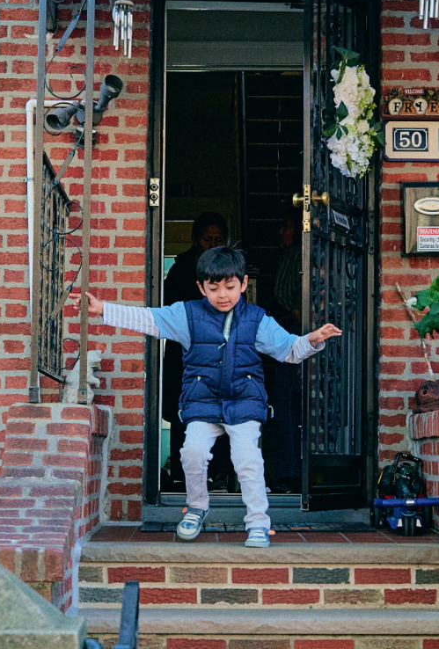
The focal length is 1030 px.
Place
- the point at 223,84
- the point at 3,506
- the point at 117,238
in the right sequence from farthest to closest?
the point at 223,84, the point at 117,238, the point at 3,506

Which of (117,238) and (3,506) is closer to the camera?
(3,506)

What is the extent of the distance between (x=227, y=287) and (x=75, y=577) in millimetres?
1499

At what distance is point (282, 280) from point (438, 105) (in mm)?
1454

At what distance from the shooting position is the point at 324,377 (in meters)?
5.45

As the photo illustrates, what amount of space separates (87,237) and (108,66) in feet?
4.43

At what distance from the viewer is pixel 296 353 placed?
16.0 ft

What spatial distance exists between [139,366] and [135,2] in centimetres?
199

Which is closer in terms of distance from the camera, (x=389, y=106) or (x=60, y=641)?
(x=60, y=641)

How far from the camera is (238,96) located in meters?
8.43

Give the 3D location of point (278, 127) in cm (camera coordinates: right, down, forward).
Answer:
(48, -161, 842)

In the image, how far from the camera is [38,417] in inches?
179

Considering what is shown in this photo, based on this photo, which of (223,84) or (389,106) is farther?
(223,84)

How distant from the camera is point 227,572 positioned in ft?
14.2

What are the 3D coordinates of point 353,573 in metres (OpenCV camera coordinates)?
(0.57, 1.06, 4.36)

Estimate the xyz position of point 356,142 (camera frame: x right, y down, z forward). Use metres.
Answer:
(0.72, -0.96, 5.44)

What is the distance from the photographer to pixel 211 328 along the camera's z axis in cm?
493

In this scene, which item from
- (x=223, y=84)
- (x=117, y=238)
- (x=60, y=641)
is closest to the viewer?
(x=60, y=641)

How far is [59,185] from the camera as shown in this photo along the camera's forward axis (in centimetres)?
510

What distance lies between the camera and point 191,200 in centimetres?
963

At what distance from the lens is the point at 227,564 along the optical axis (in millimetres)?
4359

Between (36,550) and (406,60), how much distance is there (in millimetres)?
3415

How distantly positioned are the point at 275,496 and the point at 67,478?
179 cm
